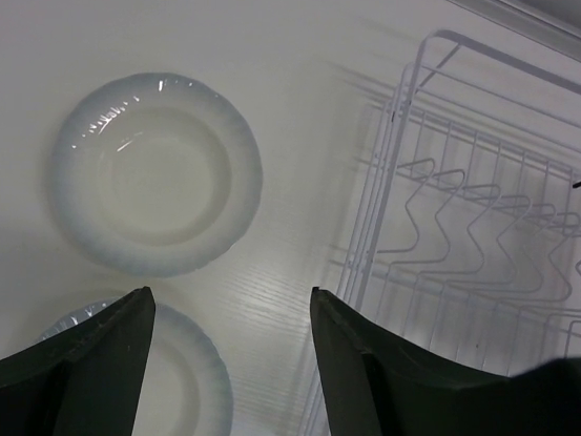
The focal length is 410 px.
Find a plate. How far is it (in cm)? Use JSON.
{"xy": [157, 175], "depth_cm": 38.6}
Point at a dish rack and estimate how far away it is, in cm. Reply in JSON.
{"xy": [462, 263], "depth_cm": 43.3}
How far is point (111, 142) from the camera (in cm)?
37.8
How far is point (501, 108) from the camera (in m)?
0.461
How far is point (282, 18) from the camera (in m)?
0.428
